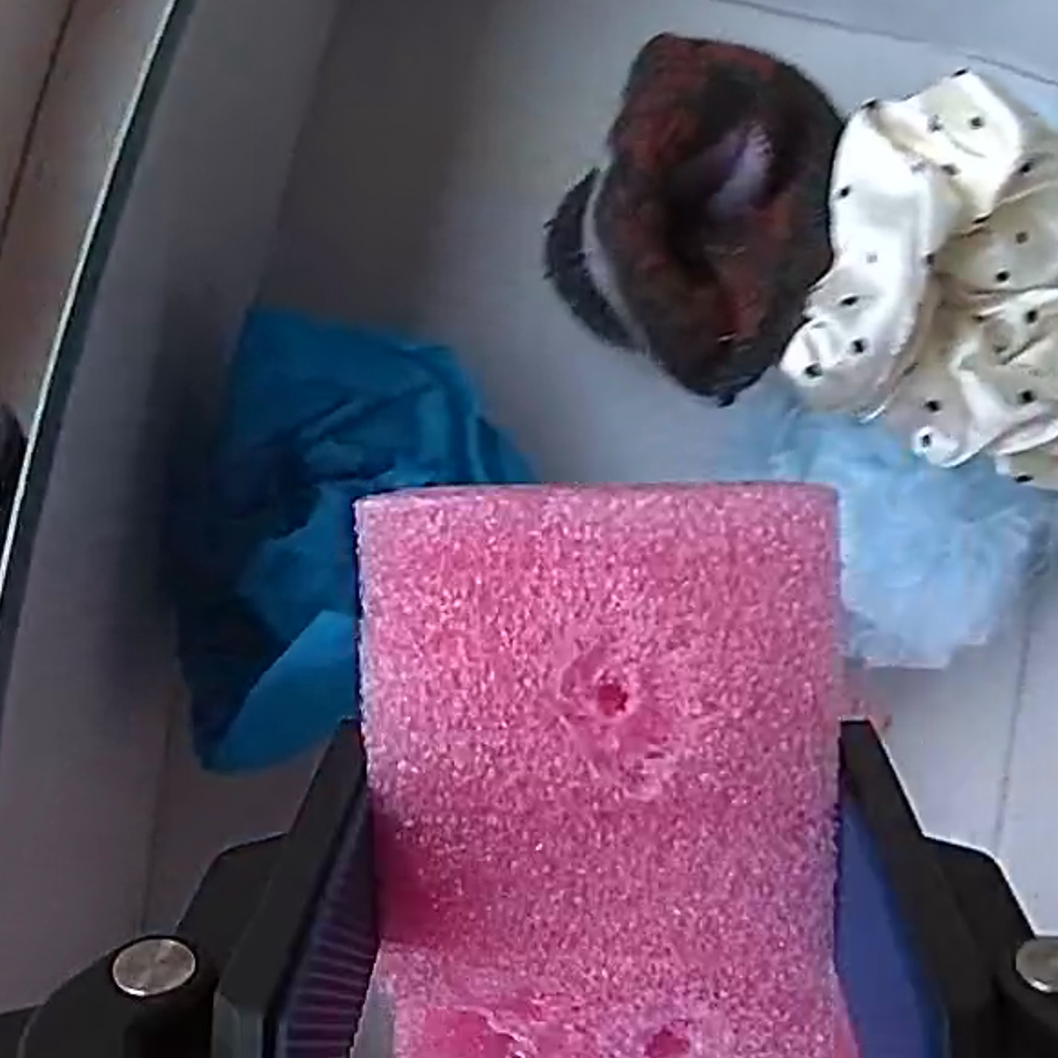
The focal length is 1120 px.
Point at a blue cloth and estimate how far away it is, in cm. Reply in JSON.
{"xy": [331, 416], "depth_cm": 20.3}
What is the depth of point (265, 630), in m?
0.20
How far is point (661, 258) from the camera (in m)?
0.19
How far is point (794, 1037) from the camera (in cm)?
10.1
